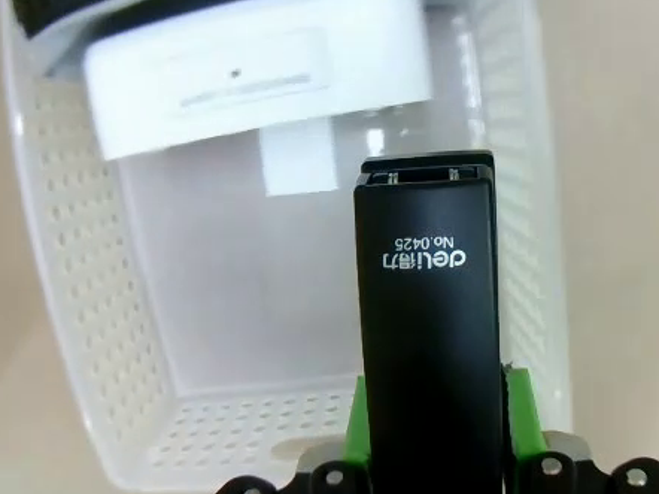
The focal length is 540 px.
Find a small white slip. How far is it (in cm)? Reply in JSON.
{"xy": [297, 161], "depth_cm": 26.1}
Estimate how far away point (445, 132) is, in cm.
25.9
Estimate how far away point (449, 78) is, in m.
0.252
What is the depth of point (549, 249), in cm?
20.1
